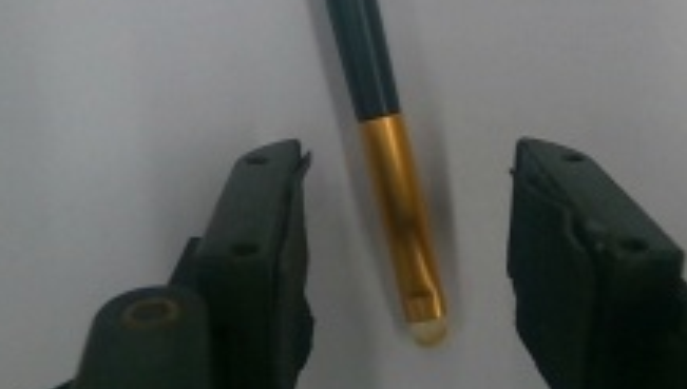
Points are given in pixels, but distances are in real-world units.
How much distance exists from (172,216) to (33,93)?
2.9 centimetres

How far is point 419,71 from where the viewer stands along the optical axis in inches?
4.60

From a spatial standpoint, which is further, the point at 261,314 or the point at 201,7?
the point at 201,7

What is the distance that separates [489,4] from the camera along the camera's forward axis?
11.7 centimetres

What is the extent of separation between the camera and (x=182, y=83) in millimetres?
112

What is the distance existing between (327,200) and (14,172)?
51mm

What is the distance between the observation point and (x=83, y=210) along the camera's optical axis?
0.113 m

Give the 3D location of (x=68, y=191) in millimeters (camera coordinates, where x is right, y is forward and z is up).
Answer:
(-44, 112, 1)

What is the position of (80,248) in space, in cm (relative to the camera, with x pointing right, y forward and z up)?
(-4.3, 11.4, -0.9)

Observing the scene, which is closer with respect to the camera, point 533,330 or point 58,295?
point 533,330

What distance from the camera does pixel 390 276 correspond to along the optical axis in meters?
0.122

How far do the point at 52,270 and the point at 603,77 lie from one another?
0.100 metres

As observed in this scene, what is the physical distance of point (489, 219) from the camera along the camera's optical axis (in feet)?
0.403

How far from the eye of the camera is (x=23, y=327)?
114 millimetres

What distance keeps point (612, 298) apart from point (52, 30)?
0.295 ft

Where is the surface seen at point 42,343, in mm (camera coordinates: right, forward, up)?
(-49, 115, -24)

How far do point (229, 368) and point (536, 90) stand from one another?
76 millimetres

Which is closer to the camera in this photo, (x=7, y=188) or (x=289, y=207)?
(x=289, y=207)

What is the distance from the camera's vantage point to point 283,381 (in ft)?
0.246

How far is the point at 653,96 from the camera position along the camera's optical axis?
124 mm
